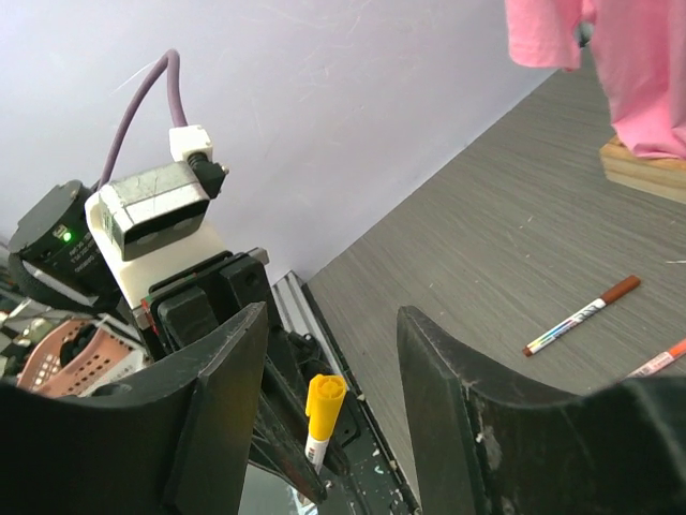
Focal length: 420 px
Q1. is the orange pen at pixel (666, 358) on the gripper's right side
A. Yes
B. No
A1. A.

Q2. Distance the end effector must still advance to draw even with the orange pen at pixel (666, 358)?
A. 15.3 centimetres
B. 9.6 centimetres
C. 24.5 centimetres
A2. B.

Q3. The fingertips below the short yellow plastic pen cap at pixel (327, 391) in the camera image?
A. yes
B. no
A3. B.

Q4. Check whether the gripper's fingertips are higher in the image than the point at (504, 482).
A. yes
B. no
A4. A.

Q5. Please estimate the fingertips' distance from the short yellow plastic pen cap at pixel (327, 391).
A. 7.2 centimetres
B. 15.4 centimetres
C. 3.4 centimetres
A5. C.

